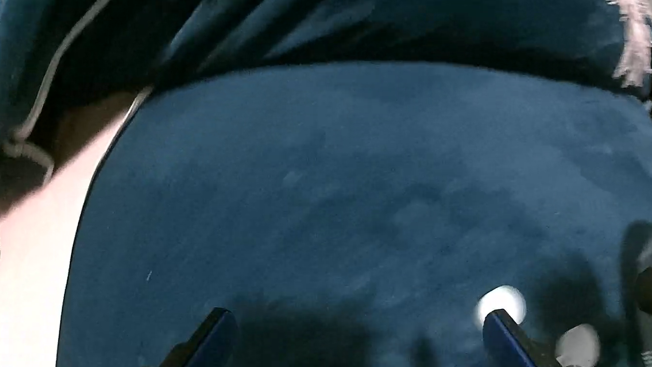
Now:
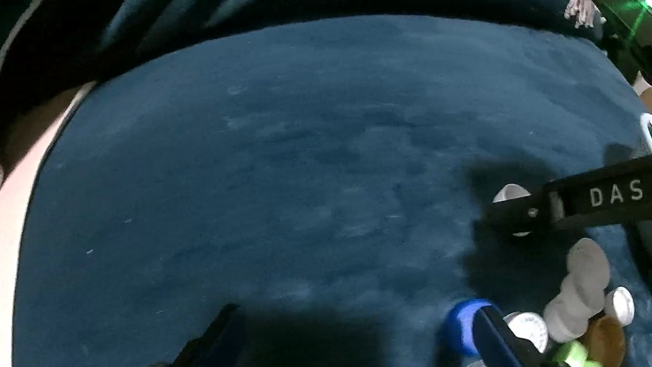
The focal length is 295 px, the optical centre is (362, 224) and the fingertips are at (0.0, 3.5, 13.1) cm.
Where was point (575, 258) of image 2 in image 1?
[569, 341]
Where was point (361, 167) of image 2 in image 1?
[398, 242]
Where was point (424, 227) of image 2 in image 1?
[445, 302]
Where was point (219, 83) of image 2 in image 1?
[277, 127]
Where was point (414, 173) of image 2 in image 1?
[444, 253]
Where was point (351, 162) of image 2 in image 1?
[391, 236]
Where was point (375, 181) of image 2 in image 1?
[410, 257]
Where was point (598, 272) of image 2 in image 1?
[588, 355]
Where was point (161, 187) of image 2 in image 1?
[217, 229]
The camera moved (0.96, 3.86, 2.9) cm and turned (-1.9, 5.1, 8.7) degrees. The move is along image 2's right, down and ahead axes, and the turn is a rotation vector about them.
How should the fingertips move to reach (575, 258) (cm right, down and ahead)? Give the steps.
Match in image 1: (569, 341)
Lens distortion: too large to triangulate
Estimated depth ≈ 16.4 cm
Right of the camera ≈ 14.8 cm
Down from the camera ≈ 2.4 cm
Offset = (right, down, depth) − fingertips = (14.8, 2.4, 16.4) − (0.0, 3.5, 13.1) = (14.8, -1.1, 3.3) cm
Would closing now pinch that exact spot? no
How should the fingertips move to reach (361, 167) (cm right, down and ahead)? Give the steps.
Match in image 1: (398, 242)
Lens distortion: small
Without the rotation = (398, 242) rotated by (1.9, -5.1, -8.7) degrees = (373, 229)
Disparity in y = 229 − 167 = 62 px
Pixels from centre = 229 − 224 = 5 px
Depth = (focal length × move down − pixels from centre × move ahead) ÷ disparity = (295 × 3.86 − 5 × 2.9) ÷ 62 = (1138.7 − 14.5) ÷ 62 = 1124.2 ÷ 62 = 18.1 cm
Right of the camera = (x − centre x) × depth ÷ focal length = (361 − 362) × 18.1 ÷ 295 = -0.1 cm
Down from the camera = (y − centre y) × depth ÷ focal length = (167 − 224) × 18.1 ÷ 295 = -3.5 cm
Offset = (right, down, depth) − fingertips = (-0.1, -3.5, 18.1) − (0.0, 3.5, 13.1) = (-0.1, -7.0, 5.0) cm
Would closing now pinch that exact spot? no
